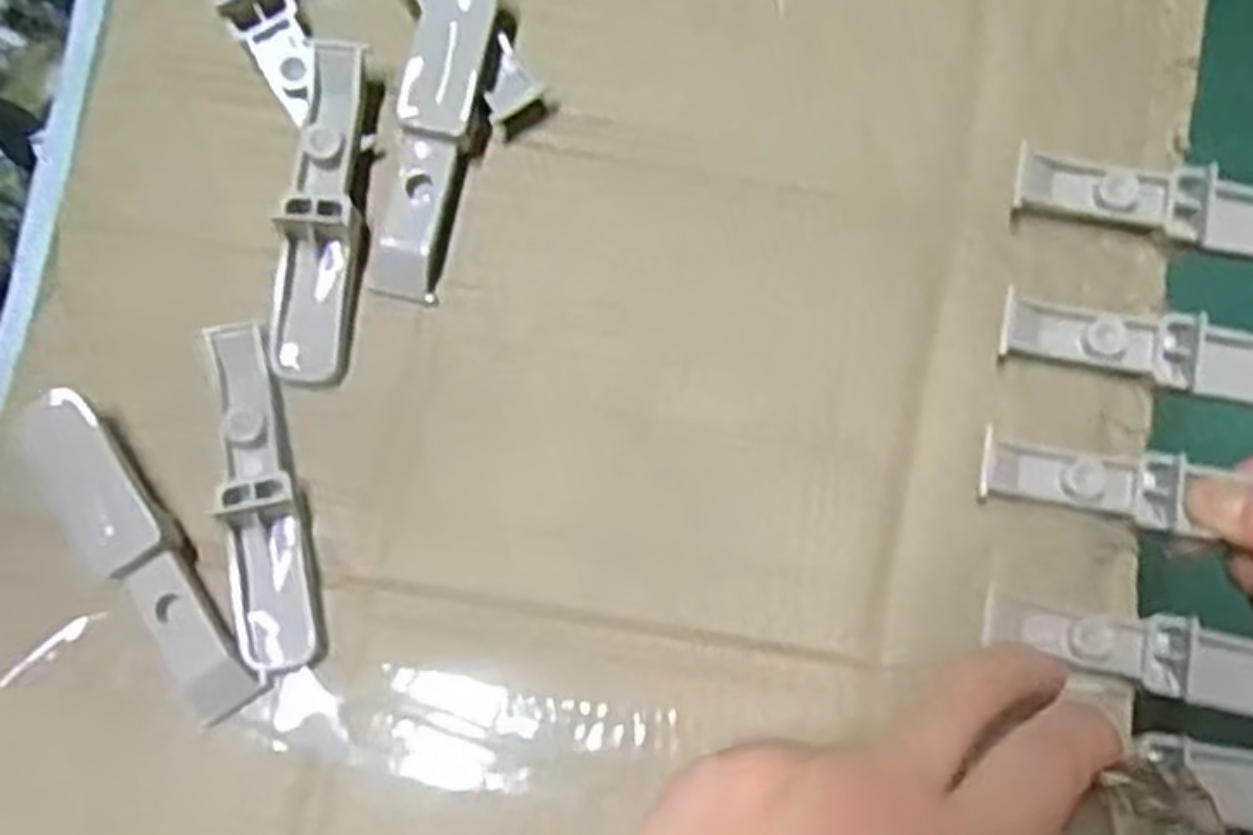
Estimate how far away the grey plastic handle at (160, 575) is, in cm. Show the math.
Edges: (33, 402), (239, 710)
Actual span ≈ 10.3 cm
Span in pixels = √((239 - 33)² + (710 - 402)²) = 371 px
Focal length ≈ 1150 px
Distance = focal length · actual span / span in pixels = 1150 · 10.3 / 371 = 31.9 cm
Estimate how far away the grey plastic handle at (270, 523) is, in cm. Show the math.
Edges: (234, 324), (289, 673)
Actual span ≈ 10.0 cm
Span in pixels = √((289 - 234)² + (673 - 324)²) = 353 px
Distance = focal length · actual span / span in pixels = 1150 · 10.0 / 353 = 32.6 cm
